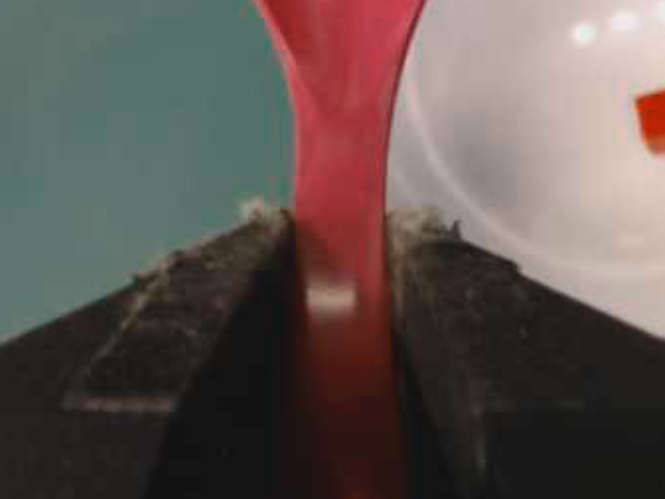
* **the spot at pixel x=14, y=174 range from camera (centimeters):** 48.3
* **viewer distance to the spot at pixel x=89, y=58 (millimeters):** 497
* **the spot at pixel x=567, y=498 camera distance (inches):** 3.1
